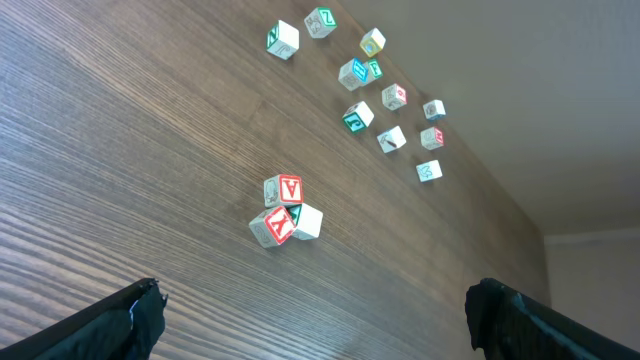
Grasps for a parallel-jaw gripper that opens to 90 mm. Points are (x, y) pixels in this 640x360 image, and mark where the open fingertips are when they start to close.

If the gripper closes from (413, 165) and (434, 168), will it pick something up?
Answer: Yes

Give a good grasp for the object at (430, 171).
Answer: [[421, 158], [430, 185]]

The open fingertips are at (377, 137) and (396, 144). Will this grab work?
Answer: Yes

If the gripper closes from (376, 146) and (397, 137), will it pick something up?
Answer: Yes

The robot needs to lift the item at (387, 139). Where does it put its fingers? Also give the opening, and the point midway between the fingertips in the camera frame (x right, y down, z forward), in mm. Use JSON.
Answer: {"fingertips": [[376, 128], [397, 153]], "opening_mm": 58, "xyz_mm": [106, -64, 519]}

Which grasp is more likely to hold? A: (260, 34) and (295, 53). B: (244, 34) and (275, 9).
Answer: A

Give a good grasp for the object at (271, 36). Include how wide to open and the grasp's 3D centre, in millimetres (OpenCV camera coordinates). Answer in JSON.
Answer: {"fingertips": [[254, 25], [298, 67]], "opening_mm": 73, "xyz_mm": [-55, -169, 409]}

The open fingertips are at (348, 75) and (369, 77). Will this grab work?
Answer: No

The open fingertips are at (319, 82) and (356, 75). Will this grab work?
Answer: No

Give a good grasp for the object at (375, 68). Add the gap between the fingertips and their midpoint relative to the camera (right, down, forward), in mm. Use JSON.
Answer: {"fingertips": [[347, 59], [364, 93]], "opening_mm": 58, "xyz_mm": [55, -164, 507]}

